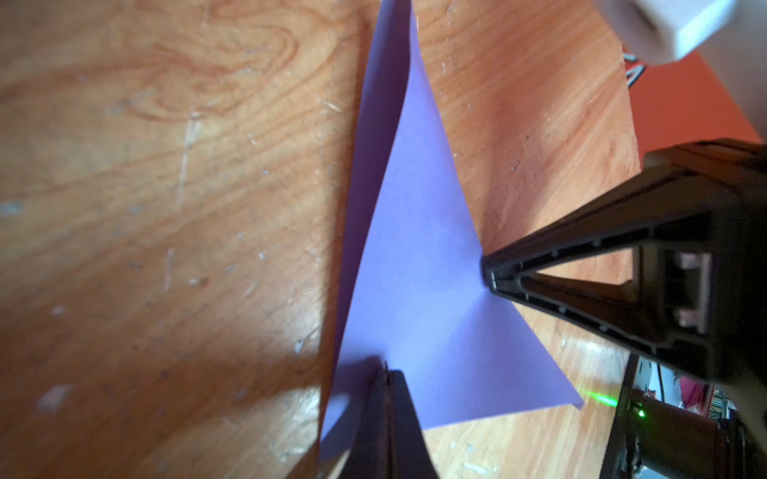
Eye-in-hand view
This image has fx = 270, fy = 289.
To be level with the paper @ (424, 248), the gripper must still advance 3.2 cm.
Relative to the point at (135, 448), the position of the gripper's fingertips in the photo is higher.
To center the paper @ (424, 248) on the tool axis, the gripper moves 1.5 cm to the right and 3.4 cm up.
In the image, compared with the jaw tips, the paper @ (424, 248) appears higher.
